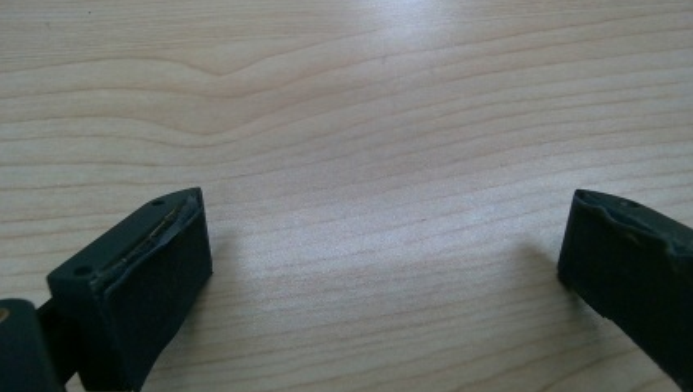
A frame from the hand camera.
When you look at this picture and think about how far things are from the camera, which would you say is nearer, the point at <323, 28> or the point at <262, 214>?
The point at <262, 214> sits closer.

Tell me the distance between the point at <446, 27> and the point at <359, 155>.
Best guess: 3.2 in.

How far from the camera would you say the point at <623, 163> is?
It's roughly 5.5 in from the lens.

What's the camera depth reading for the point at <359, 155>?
Somewhere near 5.6 in.

